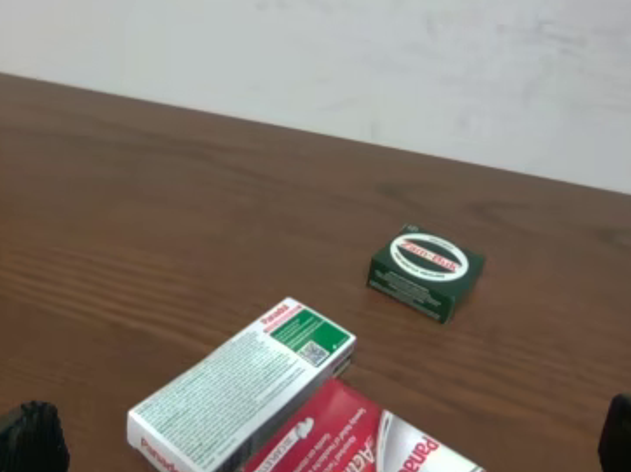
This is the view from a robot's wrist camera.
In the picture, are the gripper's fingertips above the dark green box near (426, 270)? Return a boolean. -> false
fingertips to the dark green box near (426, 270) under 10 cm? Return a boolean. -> false
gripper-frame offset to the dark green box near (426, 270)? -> right 7.2 cm, down 12.3 cm and forward 26.2 cm
